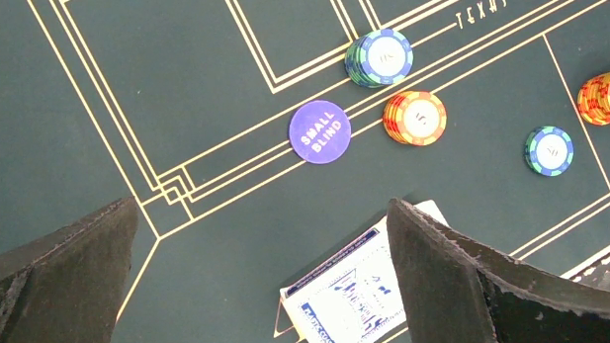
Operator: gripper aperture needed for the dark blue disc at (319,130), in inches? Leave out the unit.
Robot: 1.9
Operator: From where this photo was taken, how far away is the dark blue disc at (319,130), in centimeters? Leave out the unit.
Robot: 31.7
